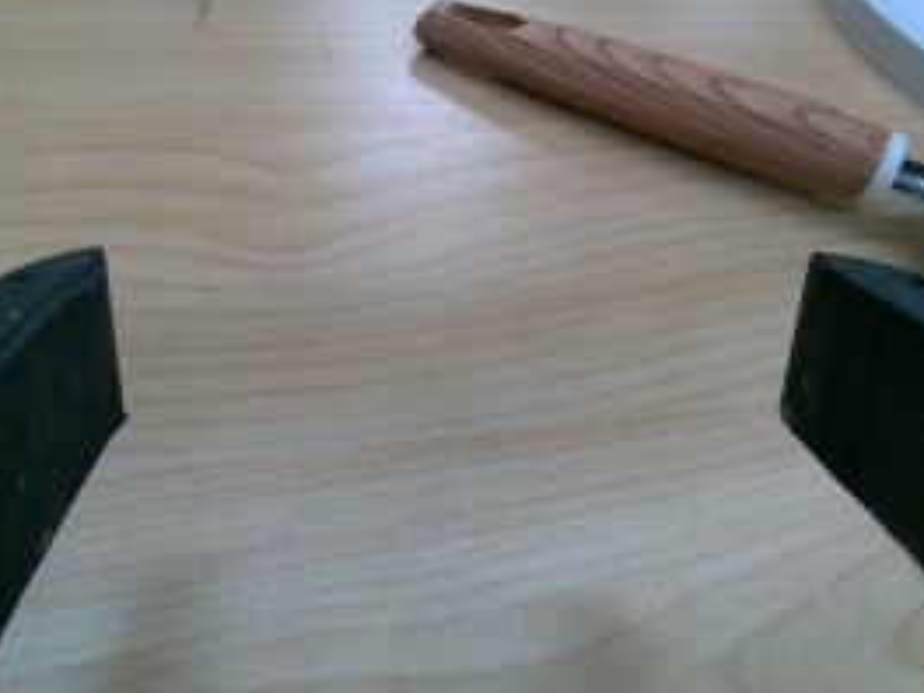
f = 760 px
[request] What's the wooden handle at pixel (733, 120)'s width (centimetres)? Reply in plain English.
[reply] Side to side, the width of the wooden handle at pixel (733, 120) is about 1.9 centimetres.
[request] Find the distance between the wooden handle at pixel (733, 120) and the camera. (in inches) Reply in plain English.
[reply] The distance between the lens and the wooden handle at pixel (733, 120) is 7.0 inches.
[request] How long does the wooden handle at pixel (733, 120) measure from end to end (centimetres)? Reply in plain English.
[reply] The true length of the wooden handle at pixel (733, 120), not its pixel size, is 12.1 centimetres.
